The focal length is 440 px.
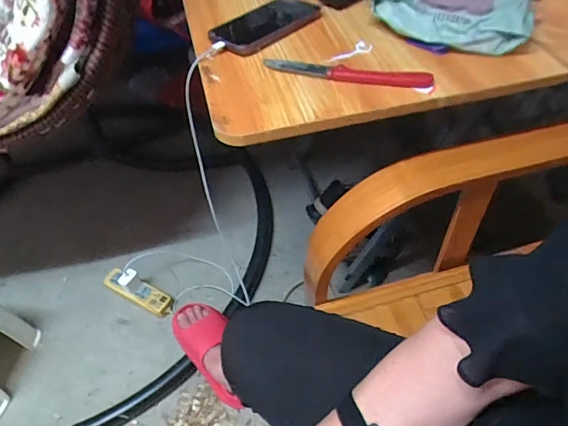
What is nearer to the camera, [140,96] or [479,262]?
[479,262]

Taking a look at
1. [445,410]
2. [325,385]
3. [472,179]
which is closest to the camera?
[445,410]

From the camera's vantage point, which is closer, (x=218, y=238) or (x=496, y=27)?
(x=496, y=27)

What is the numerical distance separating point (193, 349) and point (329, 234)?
0.502m

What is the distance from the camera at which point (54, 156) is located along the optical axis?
4.709 feet

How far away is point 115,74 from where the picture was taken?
61.39 inches

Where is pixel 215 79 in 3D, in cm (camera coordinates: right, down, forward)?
(-8.4, -16.4, 54.0)

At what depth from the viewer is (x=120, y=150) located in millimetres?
1501

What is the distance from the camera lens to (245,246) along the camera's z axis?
3.770 ft

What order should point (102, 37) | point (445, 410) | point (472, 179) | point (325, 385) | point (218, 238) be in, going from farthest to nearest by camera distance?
point (218, 238) > point (102, 37) > point (472, 179) > point (325, 385) > point (445, 410)

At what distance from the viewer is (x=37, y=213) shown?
1419mm

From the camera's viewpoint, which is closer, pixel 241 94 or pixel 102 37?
pixel 241 94

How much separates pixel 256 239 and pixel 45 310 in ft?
1.810

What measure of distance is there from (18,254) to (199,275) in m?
0.670

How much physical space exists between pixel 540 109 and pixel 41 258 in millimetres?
1492

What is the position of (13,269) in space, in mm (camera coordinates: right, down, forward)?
(-837, 175, 1369)

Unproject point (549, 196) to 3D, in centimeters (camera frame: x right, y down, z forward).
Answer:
(66.0, -4.1, 109.0)

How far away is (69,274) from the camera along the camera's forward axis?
1.168 meters

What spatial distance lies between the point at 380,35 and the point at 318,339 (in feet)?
1.323

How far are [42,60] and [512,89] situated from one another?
0.656m

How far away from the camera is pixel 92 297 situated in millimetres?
1125

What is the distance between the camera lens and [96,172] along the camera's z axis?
4.684 ft

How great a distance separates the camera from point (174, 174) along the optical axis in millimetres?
1452
